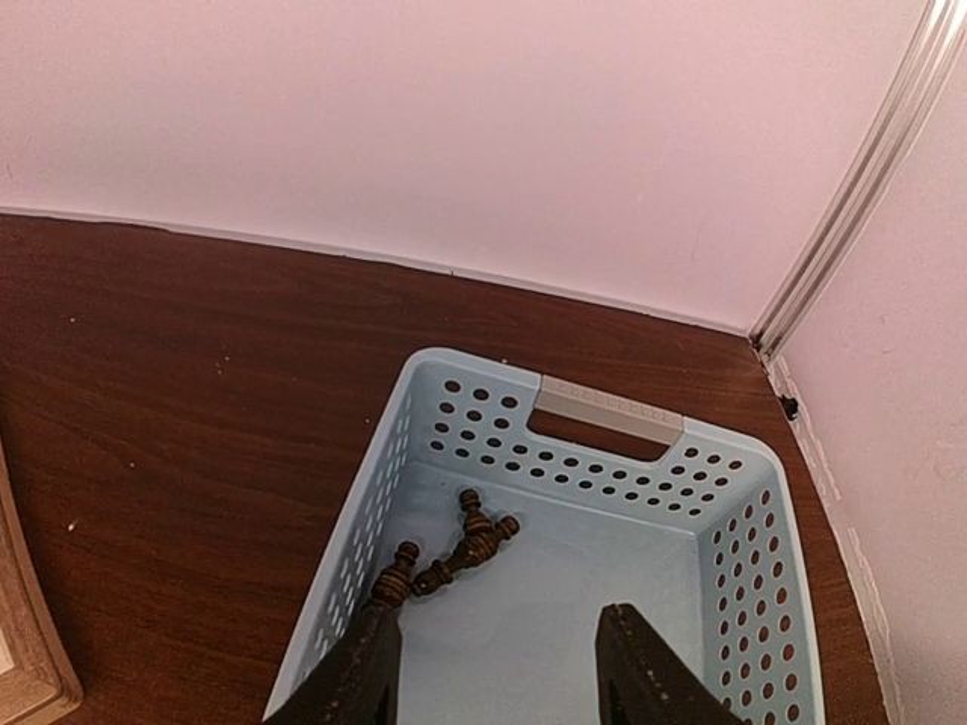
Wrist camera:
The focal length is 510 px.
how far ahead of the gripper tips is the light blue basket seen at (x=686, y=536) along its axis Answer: The light blue basket seen at (x=686, y=536) is 6.5 inches ahead.
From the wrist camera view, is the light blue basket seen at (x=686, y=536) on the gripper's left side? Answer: no
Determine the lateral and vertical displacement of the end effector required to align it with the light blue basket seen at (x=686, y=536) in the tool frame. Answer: To center the light blue basket seen at (x=686, y=536) on the tool axis, the gripper moves 4.8 inches right and 5.4 inches down.
